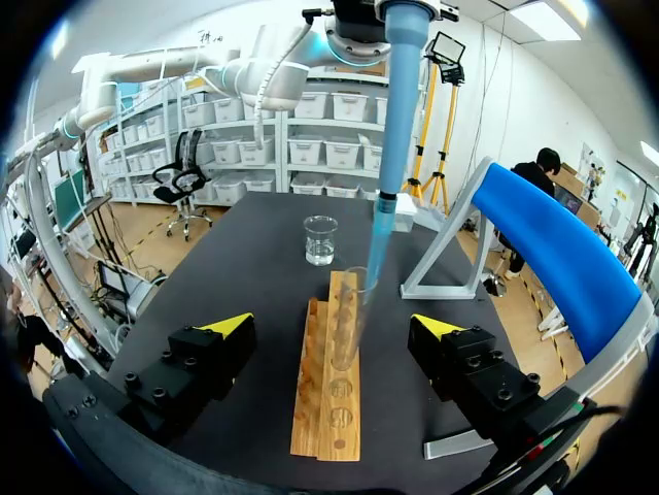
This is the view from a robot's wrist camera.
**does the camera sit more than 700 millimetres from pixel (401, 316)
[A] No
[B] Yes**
A

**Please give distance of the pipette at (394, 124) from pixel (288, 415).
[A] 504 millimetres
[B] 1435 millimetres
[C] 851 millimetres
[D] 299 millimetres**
D

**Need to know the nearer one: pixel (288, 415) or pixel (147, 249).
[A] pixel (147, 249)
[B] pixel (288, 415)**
B

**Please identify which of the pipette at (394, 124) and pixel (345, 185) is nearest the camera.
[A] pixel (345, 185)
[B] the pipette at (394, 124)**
B

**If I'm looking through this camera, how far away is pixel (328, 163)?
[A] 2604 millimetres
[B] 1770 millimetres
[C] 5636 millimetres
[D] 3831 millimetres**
B

